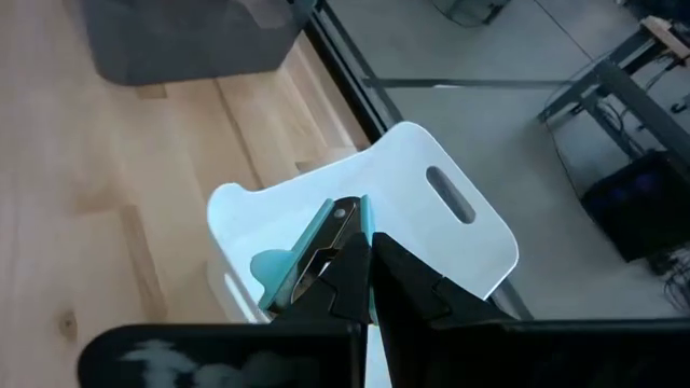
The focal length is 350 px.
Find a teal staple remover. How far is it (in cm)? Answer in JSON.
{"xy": [286, 269], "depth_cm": 12.4}
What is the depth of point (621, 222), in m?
2.093
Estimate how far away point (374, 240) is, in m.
0.099
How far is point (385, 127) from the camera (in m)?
0.375
